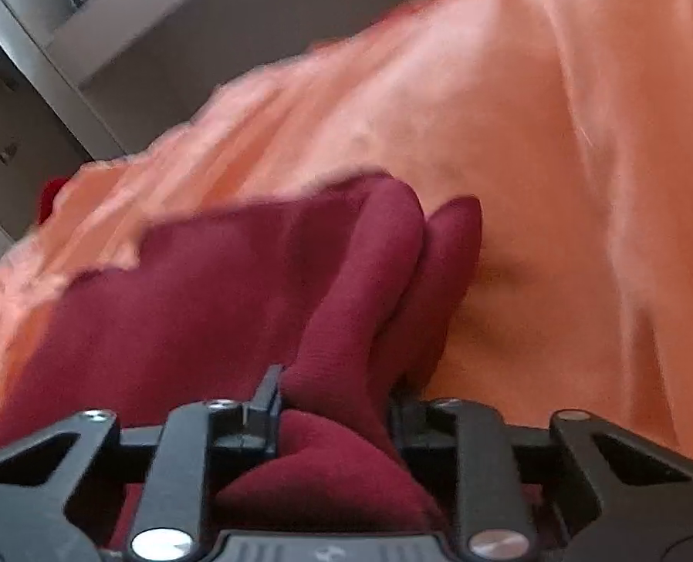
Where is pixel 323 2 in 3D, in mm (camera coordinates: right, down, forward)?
(-85, -1077, 2031)

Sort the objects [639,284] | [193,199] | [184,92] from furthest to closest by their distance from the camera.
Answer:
1. [184,92]
2. [193,199]
3. [639,284]

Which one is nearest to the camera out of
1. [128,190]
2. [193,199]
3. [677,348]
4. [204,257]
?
[677,348]

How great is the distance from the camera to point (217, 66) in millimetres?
2212

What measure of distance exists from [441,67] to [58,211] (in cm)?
64.4

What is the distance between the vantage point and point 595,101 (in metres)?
0.214

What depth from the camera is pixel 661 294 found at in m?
0.157

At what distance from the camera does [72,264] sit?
588 millimetres

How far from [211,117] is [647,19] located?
537 millimetres

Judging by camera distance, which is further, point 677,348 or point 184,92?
point 184,92

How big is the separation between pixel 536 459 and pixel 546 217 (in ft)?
0.492

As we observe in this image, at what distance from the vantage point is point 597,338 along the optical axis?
17.8cm

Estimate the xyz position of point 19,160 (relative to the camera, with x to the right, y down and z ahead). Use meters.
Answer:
(-1.371, -0.485, 2.077)

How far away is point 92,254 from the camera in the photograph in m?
0.582

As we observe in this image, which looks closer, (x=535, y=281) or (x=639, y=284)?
(x=639, y=284)

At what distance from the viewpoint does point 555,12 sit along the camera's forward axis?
25.2 centimetres

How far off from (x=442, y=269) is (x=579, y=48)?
0.148m

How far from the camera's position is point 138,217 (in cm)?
55.1

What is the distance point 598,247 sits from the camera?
19.7cm

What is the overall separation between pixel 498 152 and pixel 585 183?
47 millimetres

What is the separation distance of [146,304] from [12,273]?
2.583 ft

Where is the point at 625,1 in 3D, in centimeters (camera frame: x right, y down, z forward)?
(13.5, -13.1, 22.6)

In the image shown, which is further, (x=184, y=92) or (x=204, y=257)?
(x=184, y=92)
